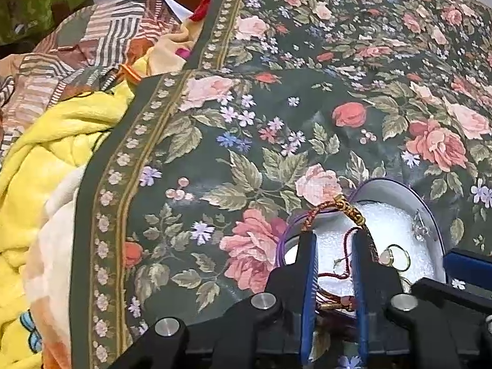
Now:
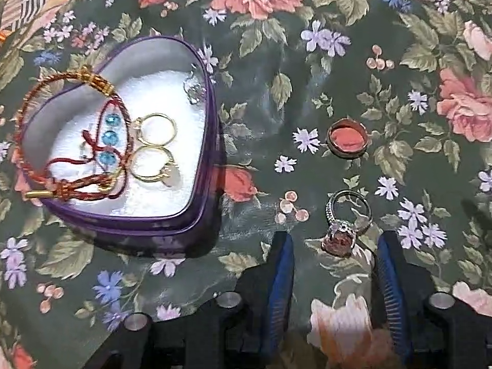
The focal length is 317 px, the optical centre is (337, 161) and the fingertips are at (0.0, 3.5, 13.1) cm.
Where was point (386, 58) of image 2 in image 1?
out of view
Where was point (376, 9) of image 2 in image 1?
out of view
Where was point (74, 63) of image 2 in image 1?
[270, 160]
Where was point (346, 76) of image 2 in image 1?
out of view
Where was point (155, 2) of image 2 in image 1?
[350, 124]
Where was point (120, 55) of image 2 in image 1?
[361, 189]
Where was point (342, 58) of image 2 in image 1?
out of view
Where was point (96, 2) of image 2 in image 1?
[278, 96]
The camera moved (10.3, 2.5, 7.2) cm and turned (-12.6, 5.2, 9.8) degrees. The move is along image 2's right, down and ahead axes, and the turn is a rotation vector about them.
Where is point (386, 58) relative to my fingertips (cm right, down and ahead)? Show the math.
Same point in image 1: out of view, so can't triangulate
Depth: about 18.7 cm
Right of the camera: about 3.1 cm
Down from the camera: about -6.4 cm
Offset = (right, down, depth) - fingertips = (3.1, -6.4, 18.7) - (0.0, 3.5, 13.1) = (3.1, -9.9, 5.6) cm
Between the fingers? no
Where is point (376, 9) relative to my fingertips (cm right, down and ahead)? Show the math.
Same point in image 1: out of view, so can't triangulate
Depth: about 19.3 cm
Right of the camera: about 2.6 cm
Down from the camera: about -10.2 cm
Offset = (right, down, depth) - fingertips = (2.6, -10.2, 19.3) - (0.0, 3.5, 13.1) = (2.6, -13.7, 6.2) cm
Between the fingers? no
